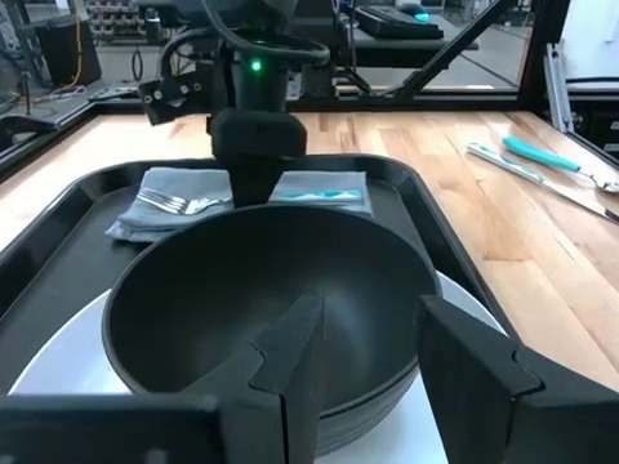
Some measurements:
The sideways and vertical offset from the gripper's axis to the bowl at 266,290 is 5.3 centimetres to the left and 6.8 centimetres down.
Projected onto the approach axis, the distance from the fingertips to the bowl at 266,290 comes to 14.1 centimetres.
